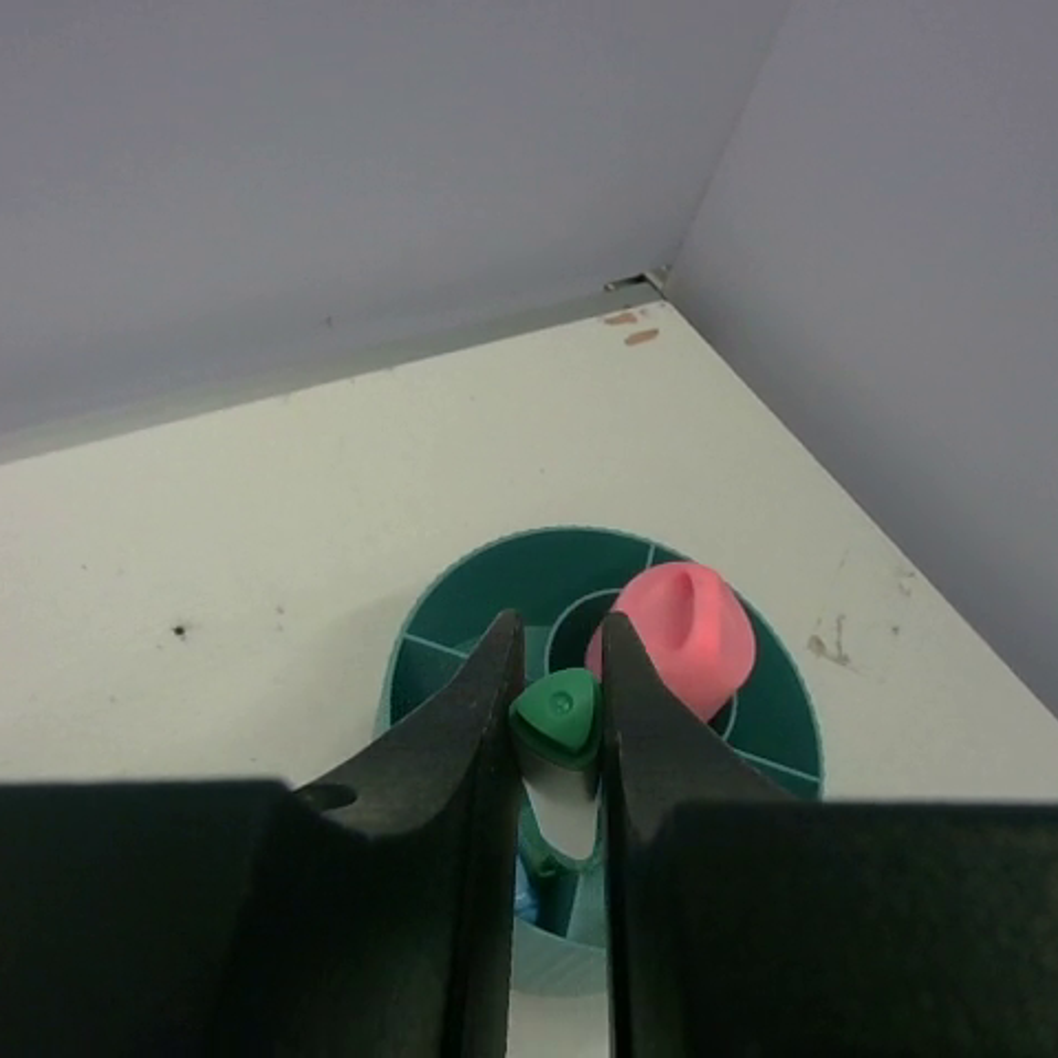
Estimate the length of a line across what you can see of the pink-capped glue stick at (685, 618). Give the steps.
Physical span: about 4.1 cm
Edges: (650, 566), (734, 691)
Span in pixels = sqrt((734 - 650)^2 + (691 - 566)^2) = 151 px
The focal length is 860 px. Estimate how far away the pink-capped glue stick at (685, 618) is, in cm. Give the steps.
Distance from the camera = focal length * physical span / span in pixels = 860 * 4.1 / 151 = 23.4 cm
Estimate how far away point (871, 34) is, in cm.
47.2
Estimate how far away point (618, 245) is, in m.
0.583
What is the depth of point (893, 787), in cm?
41.0
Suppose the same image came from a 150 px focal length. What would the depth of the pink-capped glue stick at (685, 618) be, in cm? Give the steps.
Distance from the camera = focal length * physical span / span in pixels = 150 * 4.1 / 151 = 4.1 cm
